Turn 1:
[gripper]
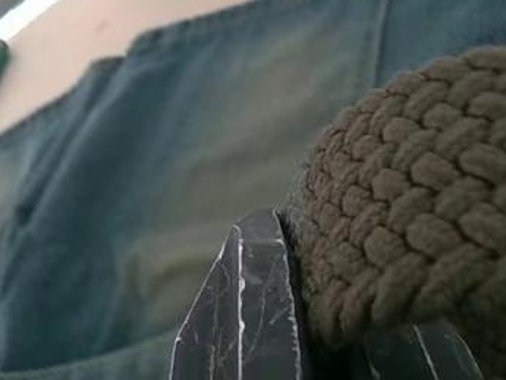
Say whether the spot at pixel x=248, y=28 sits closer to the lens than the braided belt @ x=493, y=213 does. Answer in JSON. {"answer": false}
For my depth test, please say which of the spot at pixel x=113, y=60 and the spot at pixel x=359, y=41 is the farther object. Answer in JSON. {"answer": "spot at pixel x=113, y=60"}
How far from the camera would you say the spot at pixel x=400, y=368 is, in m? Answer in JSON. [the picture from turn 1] {"answer_m": 0.063}
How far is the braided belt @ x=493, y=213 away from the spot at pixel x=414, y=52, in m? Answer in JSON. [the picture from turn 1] {"answer_m": 0.181}
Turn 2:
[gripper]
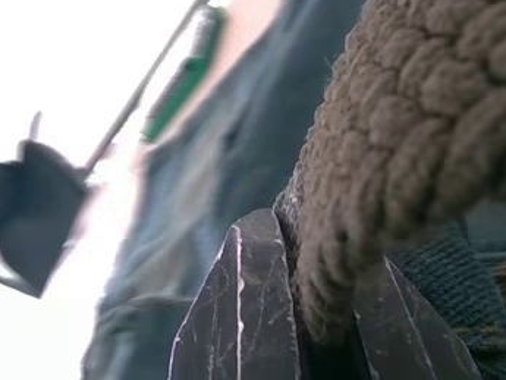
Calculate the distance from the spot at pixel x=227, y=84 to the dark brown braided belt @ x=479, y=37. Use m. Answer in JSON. {"answer_m": 0.406}
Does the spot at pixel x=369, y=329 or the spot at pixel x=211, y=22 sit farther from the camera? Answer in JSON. {"answer": "spot at pixel x=211, y=22"}
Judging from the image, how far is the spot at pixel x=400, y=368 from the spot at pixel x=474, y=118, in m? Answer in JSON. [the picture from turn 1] {"answer_m": 0.029}
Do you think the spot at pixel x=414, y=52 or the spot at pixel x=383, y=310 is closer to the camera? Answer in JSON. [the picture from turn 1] {"answer": "spot at pixel x=383, y=310"}
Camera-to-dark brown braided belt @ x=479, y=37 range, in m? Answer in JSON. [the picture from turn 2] {"answer_m": 0.055}
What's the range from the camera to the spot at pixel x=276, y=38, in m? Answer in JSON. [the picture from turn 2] {"answer_m": 0.389}
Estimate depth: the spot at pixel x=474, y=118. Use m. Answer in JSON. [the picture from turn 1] {"answer_m": 0.063}
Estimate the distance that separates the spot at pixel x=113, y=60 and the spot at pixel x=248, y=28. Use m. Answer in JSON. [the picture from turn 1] {"answer_m": 0.123}
